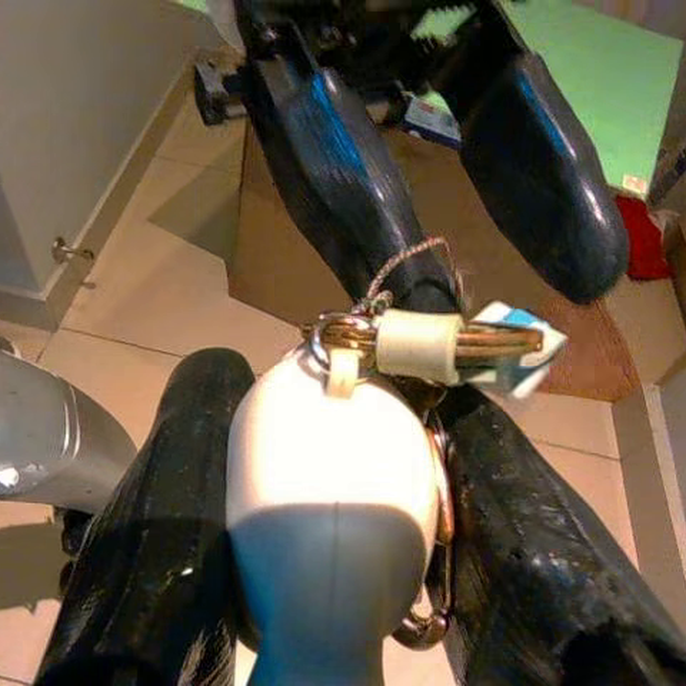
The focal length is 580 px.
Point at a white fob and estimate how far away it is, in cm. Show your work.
Pixel: (333, 503)
Edge pixels: (227, 515), (436, 515)
Size in pixels = 436 - 227 = 209 px
Real size ≈ 2.4 cm
Depth = focal length × real size / size in pixels = 580 × 2.4 / 209 = 6.7 cm
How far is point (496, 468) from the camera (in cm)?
6.7
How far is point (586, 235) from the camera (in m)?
0.114
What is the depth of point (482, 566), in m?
0.061
